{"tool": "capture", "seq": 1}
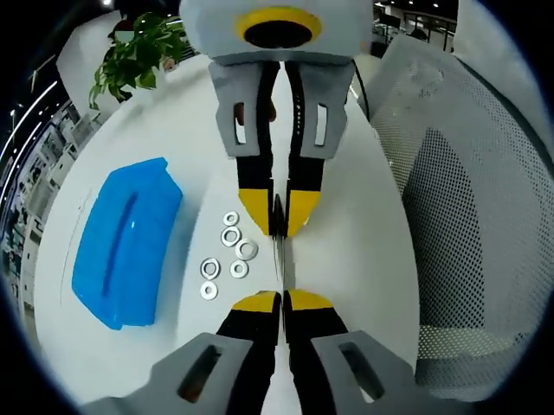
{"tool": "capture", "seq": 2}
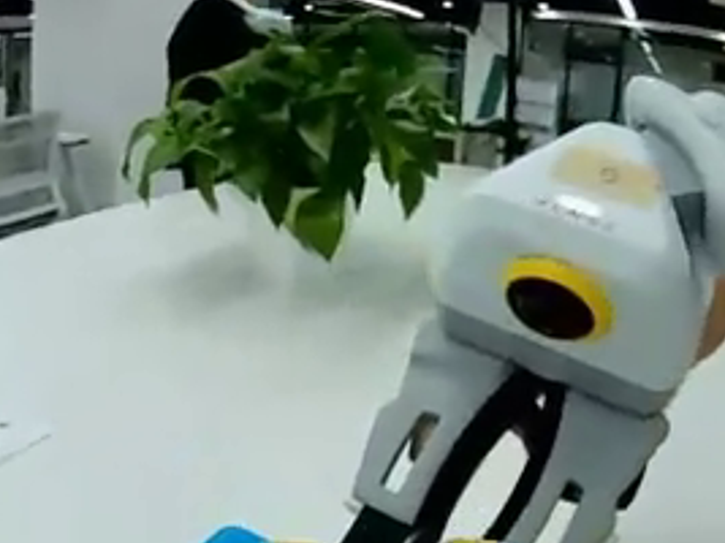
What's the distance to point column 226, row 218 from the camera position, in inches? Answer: 41.8 in
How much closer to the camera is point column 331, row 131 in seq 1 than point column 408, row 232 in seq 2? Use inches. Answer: 35.5 in
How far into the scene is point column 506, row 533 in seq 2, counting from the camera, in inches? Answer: 5.7 in
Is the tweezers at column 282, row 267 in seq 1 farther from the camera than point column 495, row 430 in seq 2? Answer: No
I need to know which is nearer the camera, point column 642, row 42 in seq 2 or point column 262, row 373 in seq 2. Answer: Point column 262, row 373 in seq 2
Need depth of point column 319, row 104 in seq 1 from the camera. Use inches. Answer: 3.7 in
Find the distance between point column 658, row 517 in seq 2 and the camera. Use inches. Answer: 12.9 in
